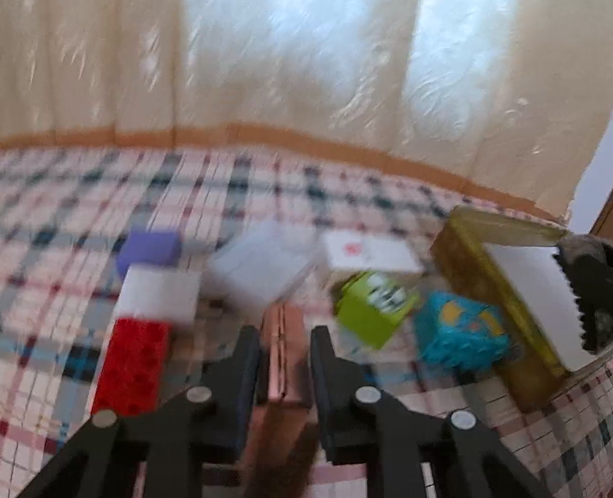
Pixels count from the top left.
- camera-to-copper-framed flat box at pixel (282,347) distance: 11.0 centimeters
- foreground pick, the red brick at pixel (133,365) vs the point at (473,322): The red brick at pixel (133,365)
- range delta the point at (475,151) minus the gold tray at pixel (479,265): 18.1 centimeters
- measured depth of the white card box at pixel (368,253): 23.6 centimeters
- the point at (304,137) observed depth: 39.4 centimeters
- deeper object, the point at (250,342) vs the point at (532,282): The point at (532,282)
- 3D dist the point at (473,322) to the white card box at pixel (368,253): 9.5 centimeters
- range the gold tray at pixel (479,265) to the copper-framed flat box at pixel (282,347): 20.0 centimeters
